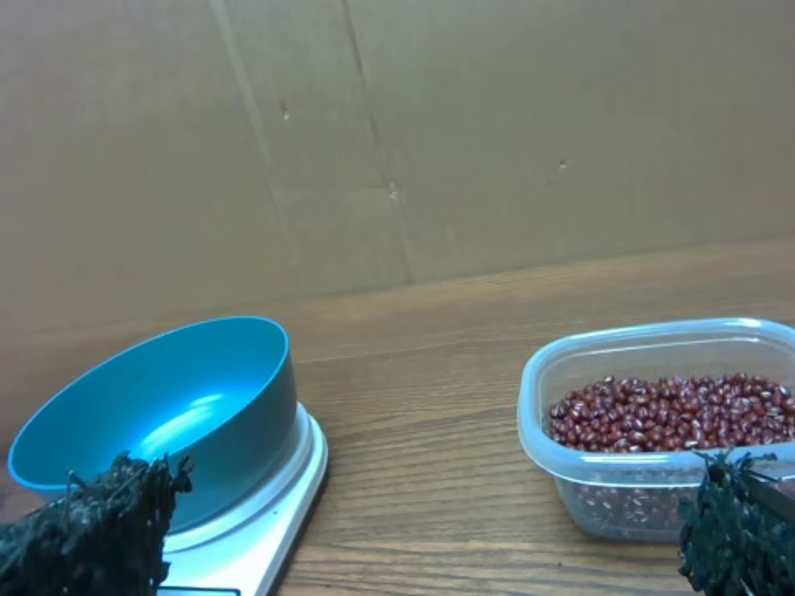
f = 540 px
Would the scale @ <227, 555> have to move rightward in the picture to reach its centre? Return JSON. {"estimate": "yes"}
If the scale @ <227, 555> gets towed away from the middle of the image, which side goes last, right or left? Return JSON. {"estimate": "right"}
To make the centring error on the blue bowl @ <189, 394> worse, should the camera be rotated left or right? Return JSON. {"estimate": "right"}
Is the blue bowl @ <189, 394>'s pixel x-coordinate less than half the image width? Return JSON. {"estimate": "yes"}
